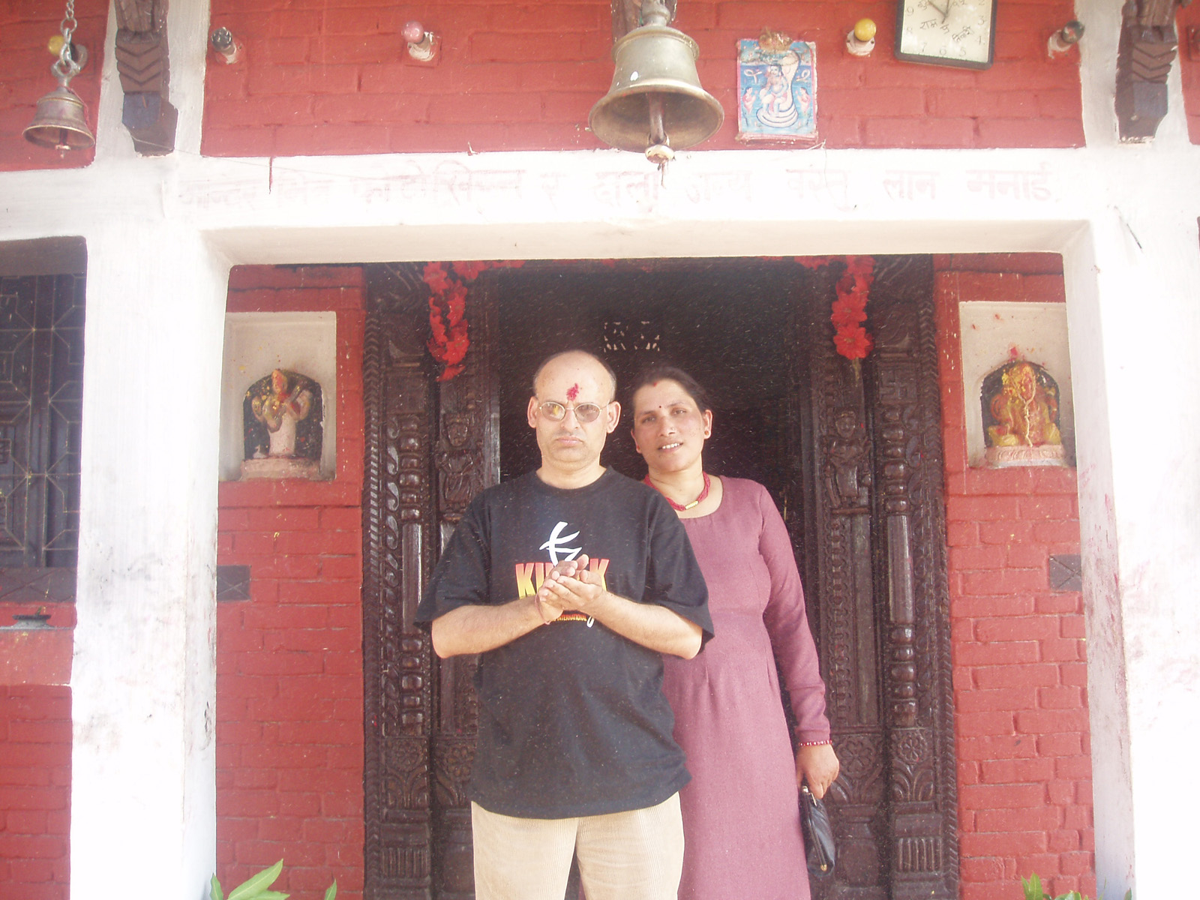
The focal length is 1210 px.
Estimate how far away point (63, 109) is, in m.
2.155
